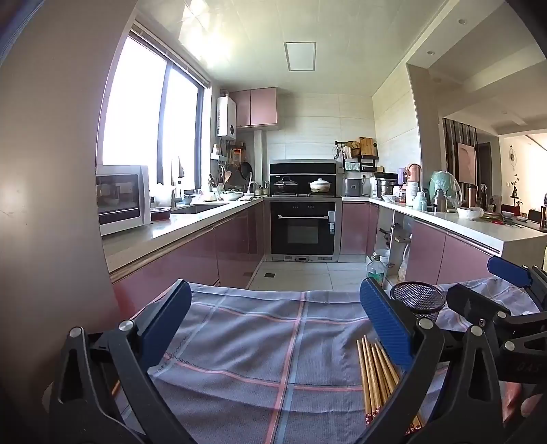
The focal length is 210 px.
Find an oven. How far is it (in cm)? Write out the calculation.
Pixel: (304, 230)
Edges: (269, 229), (340, 229)
Size in pixels = 340 − 269 = 71 px
Physical size ≈ 83.0 cm
Depth = focal length × physical size / size in pixels = 210 × 83.0 / 71 = 245.5 cm
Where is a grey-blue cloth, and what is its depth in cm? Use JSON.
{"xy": [265, 367], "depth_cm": 23.6}
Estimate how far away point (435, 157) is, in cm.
144.7
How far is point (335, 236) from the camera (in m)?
2.374
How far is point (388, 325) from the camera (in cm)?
7.4
